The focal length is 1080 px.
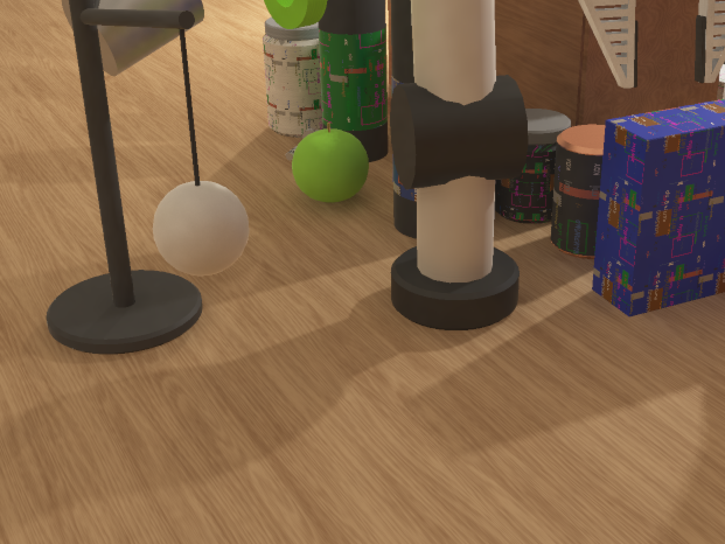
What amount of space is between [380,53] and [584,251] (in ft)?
1.157

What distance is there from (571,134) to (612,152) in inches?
4.54

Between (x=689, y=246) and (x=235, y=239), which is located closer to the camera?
(x=235, y=239)

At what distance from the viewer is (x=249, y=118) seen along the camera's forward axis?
139.4 centimetres

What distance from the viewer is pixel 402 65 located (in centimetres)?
98.9

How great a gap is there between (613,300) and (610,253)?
0.042m

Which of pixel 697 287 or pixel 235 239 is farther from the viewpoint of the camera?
pixel 697 287

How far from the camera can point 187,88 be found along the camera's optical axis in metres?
0.711

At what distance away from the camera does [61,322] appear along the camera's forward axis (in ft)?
2.942

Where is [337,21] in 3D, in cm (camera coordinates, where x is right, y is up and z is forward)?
(-2.7, 27.2, 117.1)

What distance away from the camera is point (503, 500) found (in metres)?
0.698

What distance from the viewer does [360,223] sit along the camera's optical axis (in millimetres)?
1093

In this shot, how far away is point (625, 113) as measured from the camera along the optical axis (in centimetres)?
111.9

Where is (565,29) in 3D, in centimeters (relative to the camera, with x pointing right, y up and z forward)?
(20.6, 24.6, 108.8)

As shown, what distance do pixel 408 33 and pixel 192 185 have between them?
12.44 inches

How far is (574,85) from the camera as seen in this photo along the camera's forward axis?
43.05 inches

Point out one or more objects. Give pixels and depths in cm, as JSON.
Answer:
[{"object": "jar", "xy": [292, 78], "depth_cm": 128.7}, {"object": "ball", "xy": [201, 228], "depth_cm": 72.8}, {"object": "box", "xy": [690, 199], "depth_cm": 87.9}]
